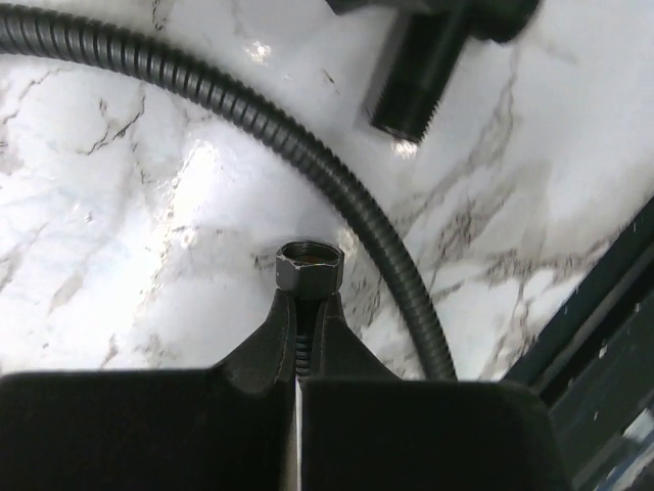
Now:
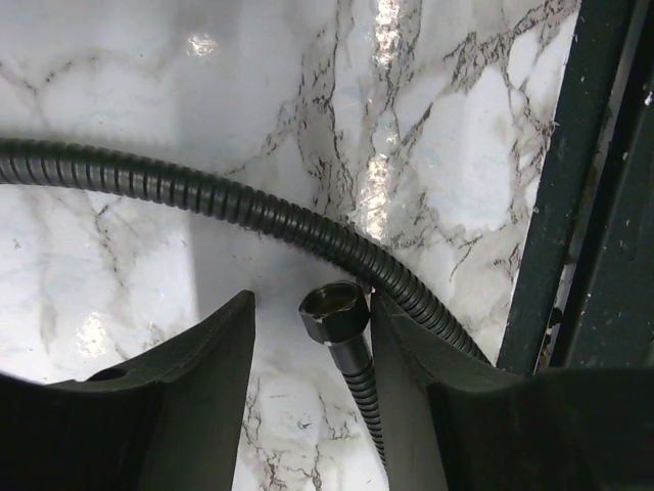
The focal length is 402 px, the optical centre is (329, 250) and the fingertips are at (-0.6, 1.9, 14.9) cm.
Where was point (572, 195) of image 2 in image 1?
[524, 385]
